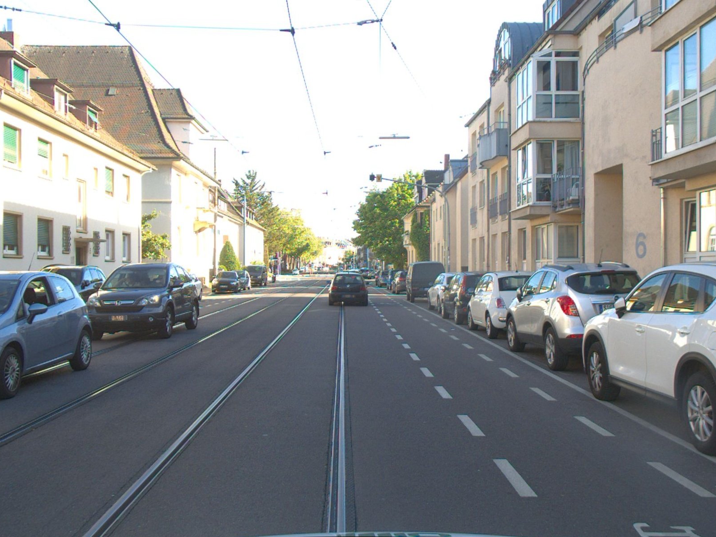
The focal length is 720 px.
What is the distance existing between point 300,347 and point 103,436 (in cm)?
776

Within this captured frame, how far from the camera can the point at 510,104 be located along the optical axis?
99.1ft

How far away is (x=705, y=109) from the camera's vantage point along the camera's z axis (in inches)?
514

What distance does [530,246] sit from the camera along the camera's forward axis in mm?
27140

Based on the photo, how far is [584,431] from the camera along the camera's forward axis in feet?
23.5

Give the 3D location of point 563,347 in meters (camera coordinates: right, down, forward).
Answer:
(3.24, 1.18, 11.43)

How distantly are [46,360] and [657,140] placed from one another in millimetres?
13618

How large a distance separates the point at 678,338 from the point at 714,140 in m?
6.58

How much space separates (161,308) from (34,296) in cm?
543

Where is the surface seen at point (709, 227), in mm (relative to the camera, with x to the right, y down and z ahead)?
(7673, -852, 15810)

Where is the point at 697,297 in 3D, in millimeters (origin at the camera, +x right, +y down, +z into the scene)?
(3238, 265, 6905)

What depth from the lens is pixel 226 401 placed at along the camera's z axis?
27.6 ft

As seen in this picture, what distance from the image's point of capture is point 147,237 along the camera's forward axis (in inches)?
1741

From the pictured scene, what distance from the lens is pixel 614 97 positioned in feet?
62.8

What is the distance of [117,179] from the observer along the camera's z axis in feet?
118

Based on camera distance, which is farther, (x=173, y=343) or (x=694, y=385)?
(x=173, y=343)

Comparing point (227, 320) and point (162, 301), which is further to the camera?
point (227, 320)

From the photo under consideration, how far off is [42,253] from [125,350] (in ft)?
52.7

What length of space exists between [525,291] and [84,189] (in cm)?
2377

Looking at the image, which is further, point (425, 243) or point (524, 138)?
point (425, 243)

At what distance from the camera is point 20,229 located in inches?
1002

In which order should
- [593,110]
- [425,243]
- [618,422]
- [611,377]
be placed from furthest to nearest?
[425,243]
[593,110]
[611,377]
[618,422]

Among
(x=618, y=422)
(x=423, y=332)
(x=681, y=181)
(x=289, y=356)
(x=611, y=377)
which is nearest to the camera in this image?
(x=618, y=422)
